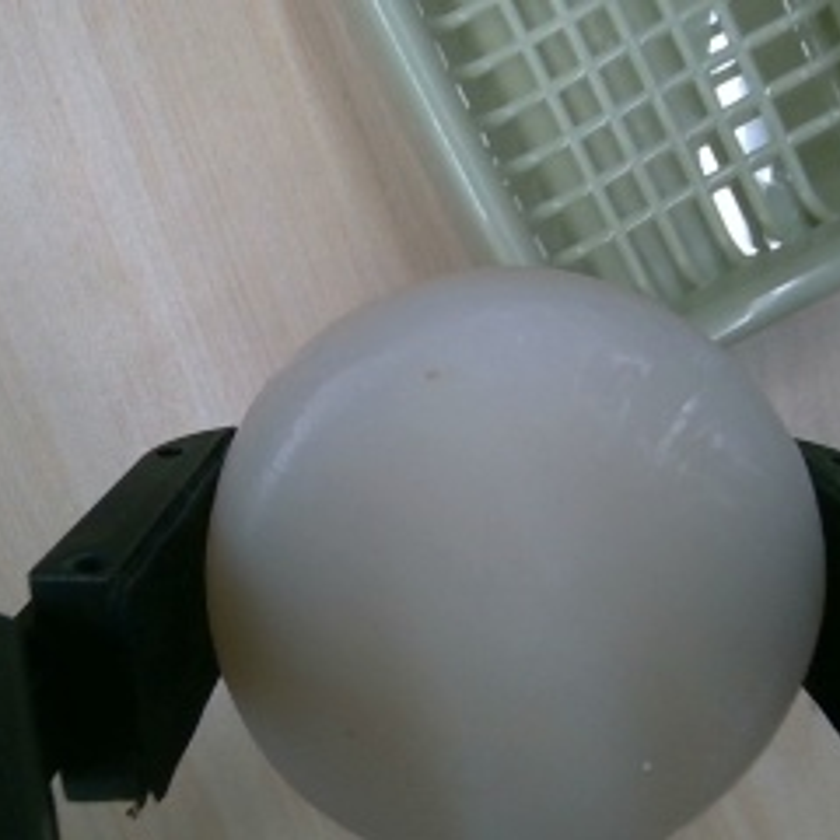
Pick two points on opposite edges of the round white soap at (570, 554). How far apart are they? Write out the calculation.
True size ≈ 6.2 cm
Edges: (211, 554), (820, 554)
Size in pixels = 820 − 211 = 609 px
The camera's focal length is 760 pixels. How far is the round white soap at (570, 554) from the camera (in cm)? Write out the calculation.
Distance from the camera = focal length × true size ÷ size in pixels = 760 × 6.2 ÷ 609 = 7.7 cm
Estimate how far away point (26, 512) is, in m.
0.171
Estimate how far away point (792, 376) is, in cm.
16.5
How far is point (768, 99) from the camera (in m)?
0.154
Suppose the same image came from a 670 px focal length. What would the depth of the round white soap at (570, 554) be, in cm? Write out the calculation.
Distance from the camera = focal length × true size ÷ size in pixels = 670 × 6.2 ÷ 609 = 6.8 cm
